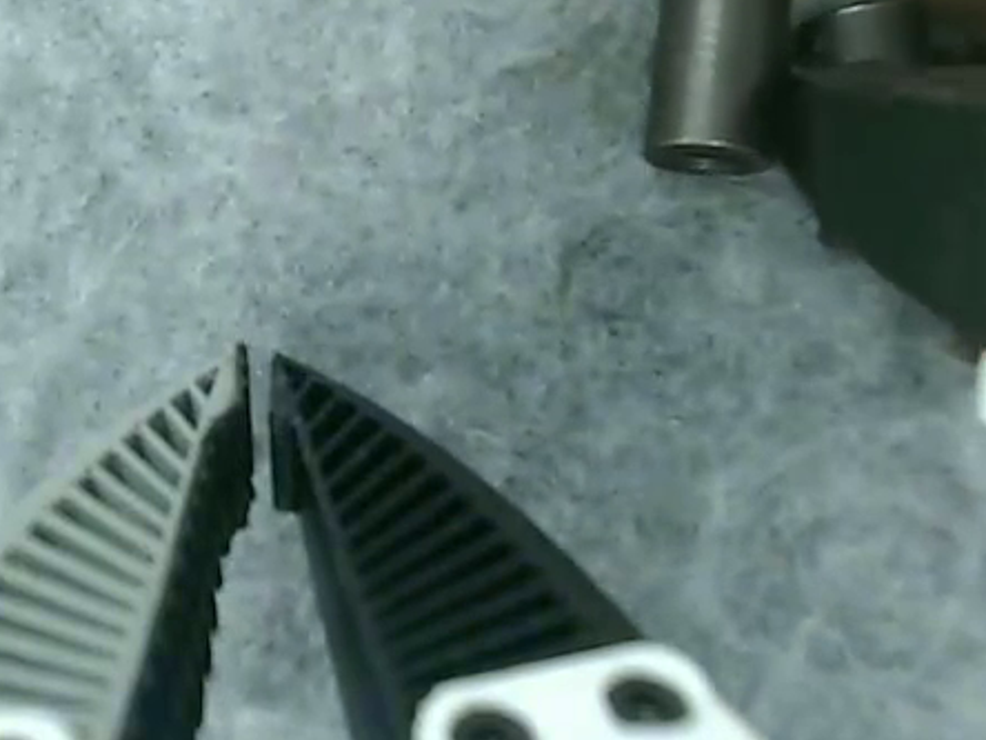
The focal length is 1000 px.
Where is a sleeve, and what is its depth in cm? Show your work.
Position in the image: (716, 43)
Edges: (656, 33), (786, 51)
Span in the image = √((786 - 656)² + (51 - 33)²) = 131 px
Actual span ≈ 1.8 cm
Distance from the camera = focal length · actual span / span in the image = 1000 · 1.8 / 131 = 13.7 cm
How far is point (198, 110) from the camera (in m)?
0.15
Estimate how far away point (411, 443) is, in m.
0.11
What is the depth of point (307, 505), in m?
0.11
